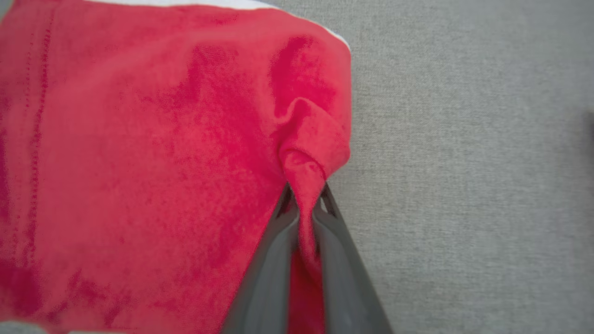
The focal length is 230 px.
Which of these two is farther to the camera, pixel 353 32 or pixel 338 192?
pixel 353 32

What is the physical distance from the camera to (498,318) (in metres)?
0.112

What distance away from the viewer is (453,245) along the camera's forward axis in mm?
120

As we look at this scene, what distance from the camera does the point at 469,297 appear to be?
11.4cm

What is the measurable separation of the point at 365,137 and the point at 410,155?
28 millimetres

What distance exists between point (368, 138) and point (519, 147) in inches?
3.70

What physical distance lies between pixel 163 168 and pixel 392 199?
125 millimetres

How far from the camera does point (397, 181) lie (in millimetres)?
130

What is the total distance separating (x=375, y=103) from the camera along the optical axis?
0.144 meters

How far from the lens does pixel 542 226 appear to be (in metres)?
0.123

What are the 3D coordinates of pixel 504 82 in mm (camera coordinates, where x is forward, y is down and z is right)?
(151, -57, 141)

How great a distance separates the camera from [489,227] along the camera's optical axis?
4.84 inches

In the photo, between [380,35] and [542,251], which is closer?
[542,251]

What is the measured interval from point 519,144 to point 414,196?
79mm

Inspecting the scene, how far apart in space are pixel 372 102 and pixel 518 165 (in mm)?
94

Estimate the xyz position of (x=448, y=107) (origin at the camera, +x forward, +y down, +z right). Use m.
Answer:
(0.143, -0.037, 0.096)

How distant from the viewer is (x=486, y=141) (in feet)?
0.450

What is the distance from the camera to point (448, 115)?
0.142m

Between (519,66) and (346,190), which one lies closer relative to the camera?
(346,190)

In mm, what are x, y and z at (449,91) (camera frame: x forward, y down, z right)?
(147, -49, 99)

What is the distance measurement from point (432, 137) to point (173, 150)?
150 millimetres
